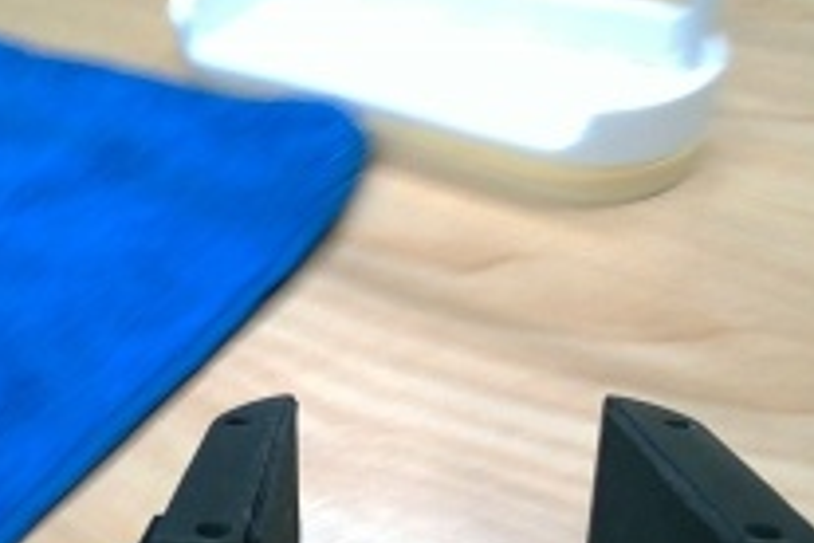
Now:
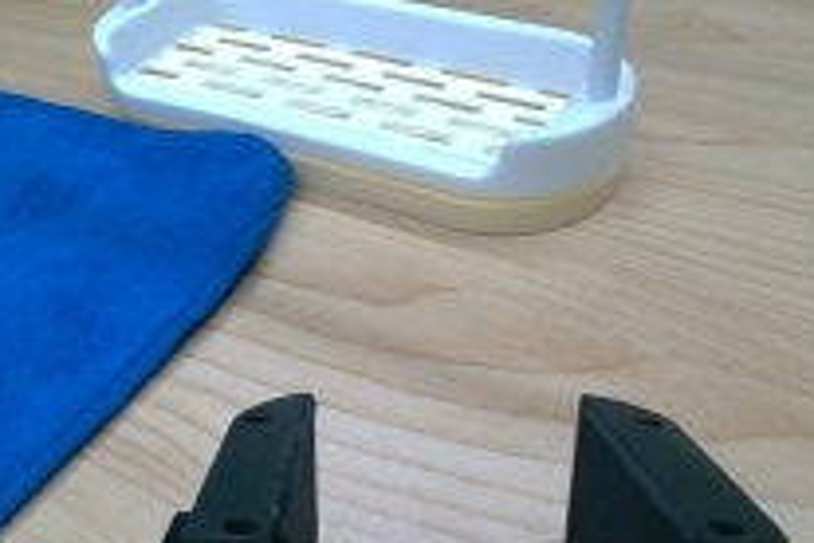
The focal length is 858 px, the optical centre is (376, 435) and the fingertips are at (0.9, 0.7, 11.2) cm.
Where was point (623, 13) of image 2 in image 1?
out of view
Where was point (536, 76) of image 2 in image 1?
[619, 47]
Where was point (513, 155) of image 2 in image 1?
[593, 126]
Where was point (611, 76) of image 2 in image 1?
[695, 48]
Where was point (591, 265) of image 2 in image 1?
[673, 237]
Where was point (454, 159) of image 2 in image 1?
[534, 130]
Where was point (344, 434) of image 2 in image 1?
[419, 399]
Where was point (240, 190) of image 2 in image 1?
[315, 158]
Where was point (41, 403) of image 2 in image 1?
[122, 358]
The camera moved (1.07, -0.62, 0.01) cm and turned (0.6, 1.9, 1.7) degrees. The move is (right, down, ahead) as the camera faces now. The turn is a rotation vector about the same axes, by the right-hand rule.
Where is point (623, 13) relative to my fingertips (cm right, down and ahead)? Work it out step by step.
Match in image 1: out of view, so can't triangulate
Depth ≈ 19.6 cm
Right of the camera = (x - centre x) * depth / focal length = (623 - 376) * 19.6 / 858 = 5.6 cm
Down from the camera = (y - centre y) * depth / focal length = (13 - 435) * 19.6 / 858 = -9.6 cm
Offset = (right, down, depth) - fingertips = (5.6, -9.6, 19.6) - (0.9, 0.7, 11.2) = (4.7, -10.3, 8.4) cm
Between the fingers? no
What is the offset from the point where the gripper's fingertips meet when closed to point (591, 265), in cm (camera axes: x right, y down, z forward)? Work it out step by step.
Match in image 1: (673, 237)
Lens distortion: small
Without the rotation = (673, 237) rotated by (-0.6, -1.9, -1.7) degrees = (635, 240)
Disparity in x = 635 - 591 = 44 px
Pixels from centre = 635 - 376 = 259 px
Depth = (focal length * move right - pixels from centre * move ahead) / disparity = (858 * 1.07 - 259 * 0.01) / 44 = (918.06 - 2.59) / 44 = 915.47 / 44 = 20.8 cm
Right of the camera = (x - centre x) * depth / focal length = (591 - 376) * 20.8 / 858 = 5.2 cm
Down from the camera = (y - centre y) * depth / focal length = (265 - 435) * 20.8 / 858 = -4.1 cm
Offset = (right, down, depth) - fingertips = (5.2, -4.1, 20.8) - (0.9, 0.7, 11.2) = (4.3, -4.8, 9.6) cm
Between the fingers? no
